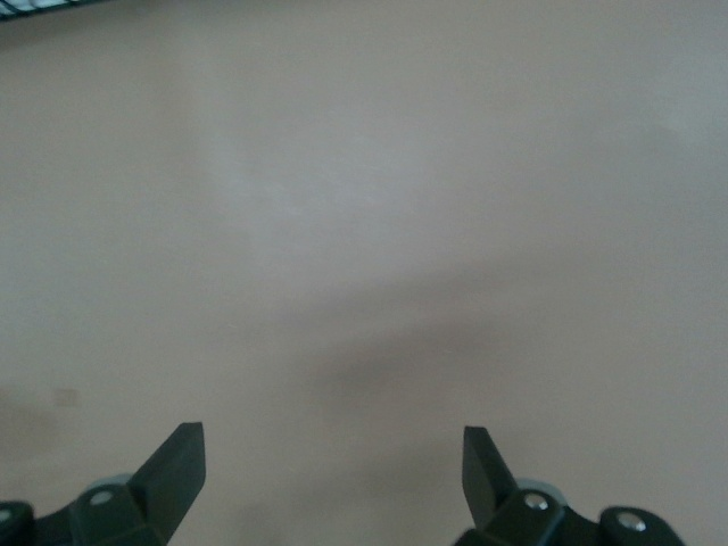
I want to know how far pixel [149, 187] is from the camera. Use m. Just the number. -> 0.536
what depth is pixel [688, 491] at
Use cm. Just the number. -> 58.3
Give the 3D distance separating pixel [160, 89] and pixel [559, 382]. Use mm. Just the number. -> 616
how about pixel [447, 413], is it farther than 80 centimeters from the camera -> no
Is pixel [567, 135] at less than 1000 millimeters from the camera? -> yes
